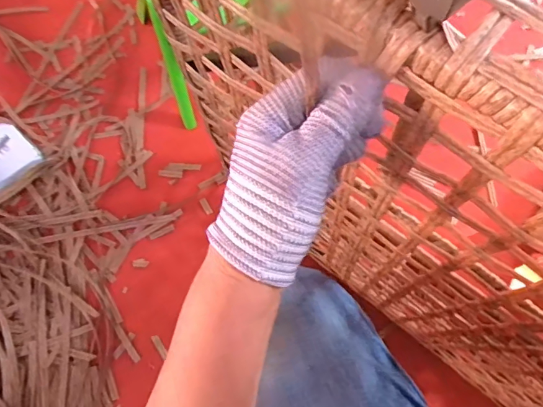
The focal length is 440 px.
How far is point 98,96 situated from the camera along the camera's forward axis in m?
0.989

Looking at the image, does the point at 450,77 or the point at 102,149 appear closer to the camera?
the point at 450,77

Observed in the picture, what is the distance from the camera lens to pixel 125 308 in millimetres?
820

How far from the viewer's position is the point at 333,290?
12.74 inches

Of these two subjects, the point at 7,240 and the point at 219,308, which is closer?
the point at 219,308

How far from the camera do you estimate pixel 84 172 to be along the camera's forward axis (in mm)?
905

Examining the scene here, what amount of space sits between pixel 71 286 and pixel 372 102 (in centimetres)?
75.7

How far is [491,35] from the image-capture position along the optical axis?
0.191 m

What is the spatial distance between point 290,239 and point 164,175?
70.7 cm

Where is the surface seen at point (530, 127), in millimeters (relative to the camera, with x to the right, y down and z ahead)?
(110, -32, 186)

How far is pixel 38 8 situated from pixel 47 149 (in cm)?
44.2

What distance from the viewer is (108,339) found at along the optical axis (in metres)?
0.787

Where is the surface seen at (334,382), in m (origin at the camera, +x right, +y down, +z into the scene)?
(0.041, 0.116, 0.285)

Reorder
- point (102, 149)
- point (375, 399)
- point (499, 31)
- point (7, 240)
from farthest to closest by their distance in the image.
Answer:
point (102, 149)
point (7, 240)
point (375, 399)
point (499, 31)

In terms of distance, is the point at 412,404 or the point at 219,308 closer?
the point at 219,308

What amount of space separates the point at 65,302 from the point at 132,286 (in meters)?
0.115

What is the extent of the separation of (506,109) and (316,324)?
0.176 meters

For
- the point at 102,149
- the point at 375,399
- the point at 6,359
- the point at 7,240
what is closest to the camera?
the point at 375,399

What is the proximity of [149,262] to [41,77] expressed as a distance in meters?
0.501

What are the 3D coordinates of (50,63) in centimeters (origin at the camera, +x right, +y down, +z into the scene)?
(-49.7, -31.5, 100.1)

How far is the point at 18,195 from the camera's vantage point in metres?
0.900

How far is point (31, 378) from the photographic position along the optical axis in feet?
2.517

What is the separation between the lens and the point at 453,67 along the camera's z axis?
193mm
